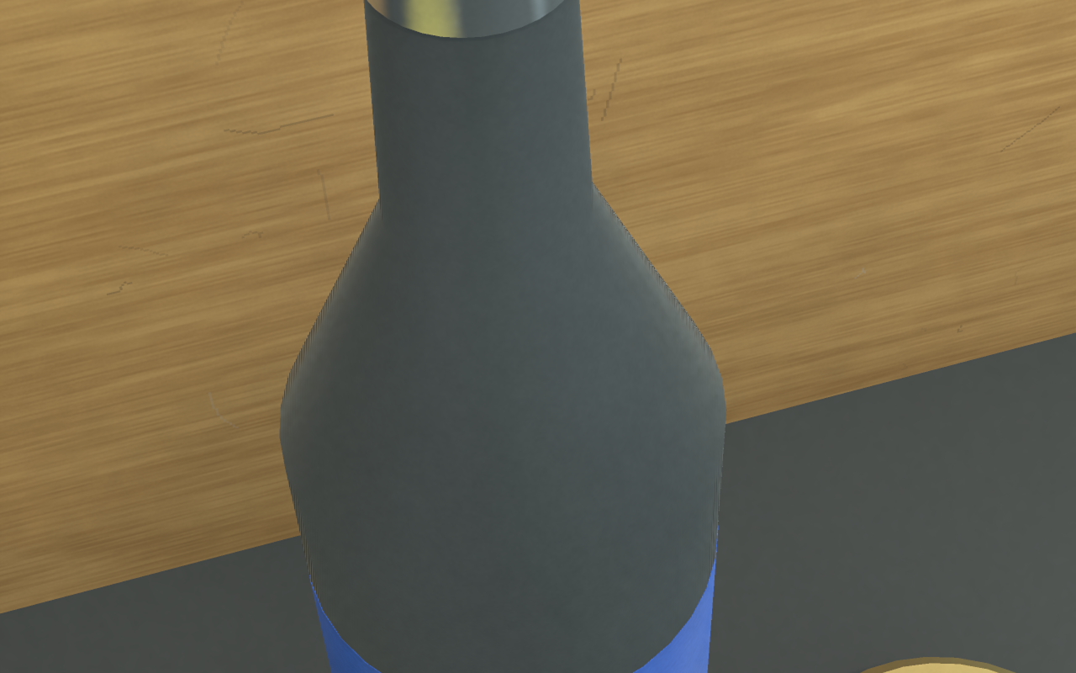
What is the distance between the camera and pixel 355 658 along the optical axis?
0.346m

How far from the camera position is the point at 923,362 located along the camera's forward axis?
56.3 centimetres

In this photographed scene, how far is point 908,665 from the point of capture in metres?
0.469

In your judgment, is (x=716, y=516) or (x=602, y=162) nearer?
(x=716, y=516)

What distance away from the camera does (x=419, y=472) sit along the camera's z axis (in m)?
0.299

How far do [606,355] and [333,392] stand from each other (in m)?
0.045

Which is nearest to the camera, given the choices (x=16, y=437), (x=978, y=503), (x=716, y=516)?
(x=716, y=516)

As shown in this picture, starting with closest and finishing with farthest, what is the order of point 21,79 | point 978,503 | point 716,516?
point 716,516 < point 21,79 < point 978,503

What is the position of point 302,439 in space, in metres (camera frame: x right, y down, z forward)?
(-0.039, 0.017, 0.318)

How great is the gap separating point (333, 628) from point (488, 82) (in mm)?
131

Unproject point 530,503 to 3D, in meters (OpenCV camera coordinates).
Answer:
(-0.001, 0.026, 0.300)

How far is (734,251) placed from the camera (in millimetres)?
499

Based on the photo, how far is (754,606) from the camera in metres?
0.520

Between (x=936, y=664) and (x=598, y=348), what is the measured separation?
20.9 cm

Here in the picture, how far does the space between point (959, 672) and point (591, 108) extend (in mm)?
161

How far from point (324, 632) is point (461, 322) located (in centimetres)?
9.8

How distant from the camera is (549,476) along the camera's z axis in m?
0.298

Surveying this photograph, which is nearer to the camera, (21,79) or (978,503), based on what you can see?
(21,79)

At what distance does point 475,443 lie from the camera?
0.966 feet

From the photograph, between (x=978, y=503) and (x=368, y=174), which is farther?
(x=978, y=503)

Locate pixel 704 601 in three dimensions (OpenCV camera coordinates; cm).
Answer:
(3.0, 4.8, 35.1)

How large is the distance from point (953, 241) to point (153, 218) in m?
0.217

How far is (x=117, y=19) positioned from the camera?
0.387 m
